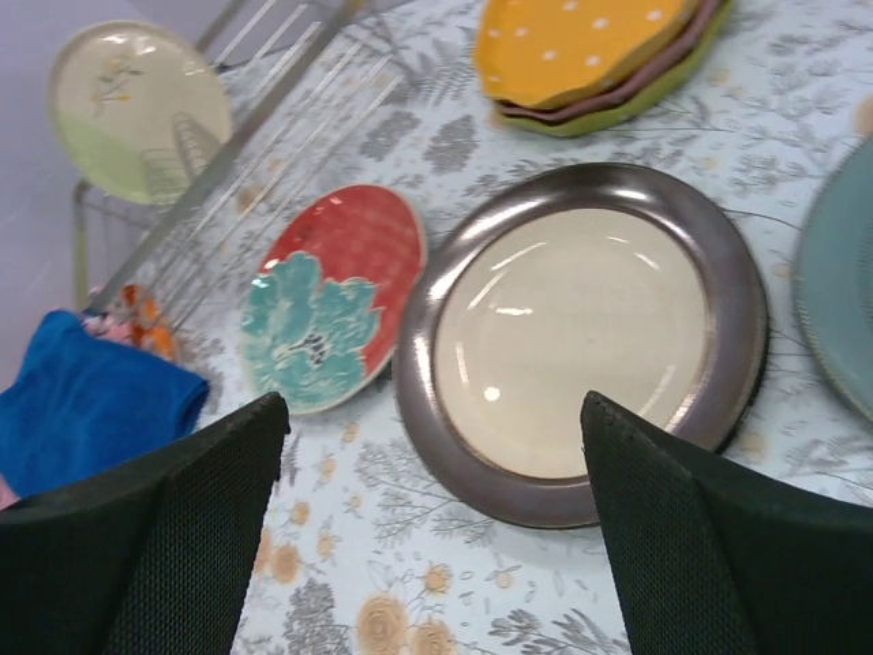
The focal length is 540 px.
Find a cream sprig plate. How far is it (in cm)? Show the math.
Pixel: (138, 111)
Endpoints: (79, 170), (187, 45)
Span in pixels = √((187 − 79)² + (170 − 45)²) = 165 px
True span ≈ 20.4 cm
Depth = focal length × true span / span in pixels = 540 × 20.4 / 165 = 66.8 cm
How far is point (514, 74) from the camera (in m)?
0.414
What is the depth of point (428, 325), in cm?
37.4
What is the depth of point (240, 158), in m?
0.699
